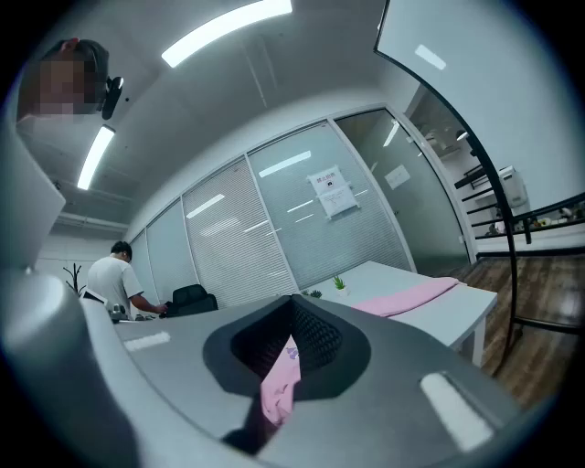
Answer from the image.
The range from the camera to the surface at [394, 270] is 2.1 feet.
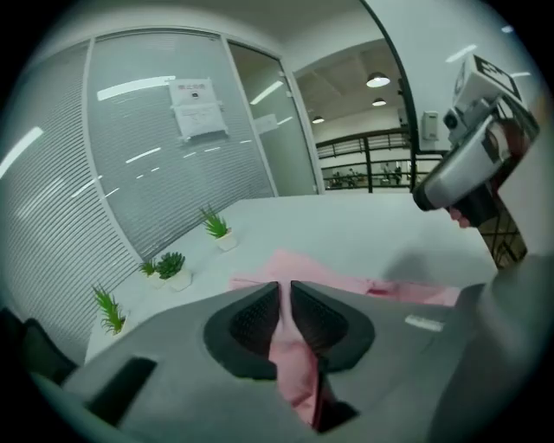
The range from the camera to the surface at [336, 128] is 12.7 feet.
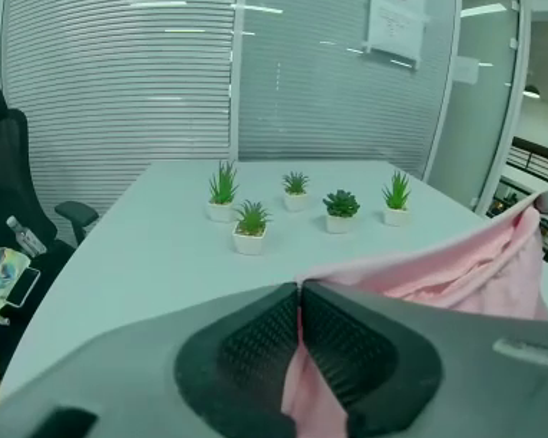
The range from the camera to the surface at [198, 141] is 2.6 feet.
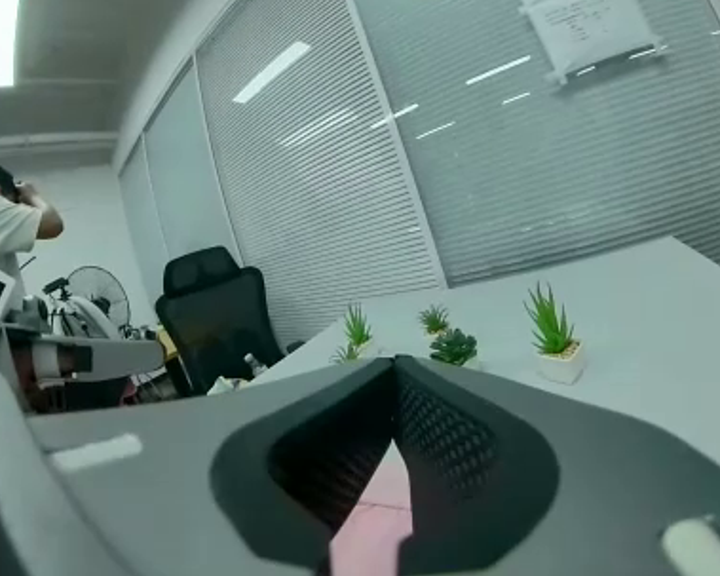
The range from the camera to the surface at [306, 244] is 4.1 feet.
